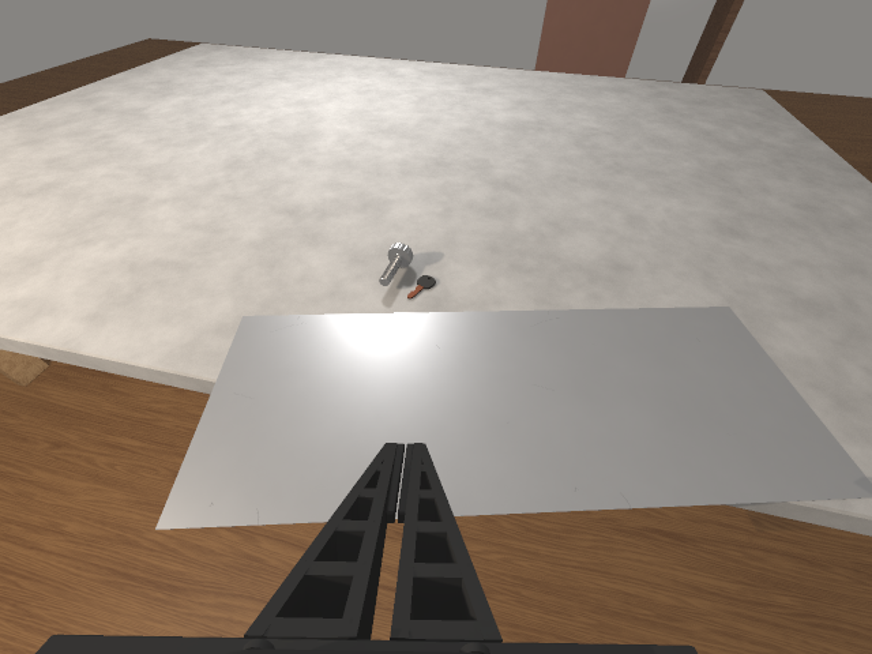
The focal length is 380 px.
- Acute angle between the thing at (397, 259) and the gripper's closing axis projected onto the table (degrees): 73
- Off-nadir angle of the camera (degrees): 42
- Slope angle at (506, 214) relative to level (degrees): 0
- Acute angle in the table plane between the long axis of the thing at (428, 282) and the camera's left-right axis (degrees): 54
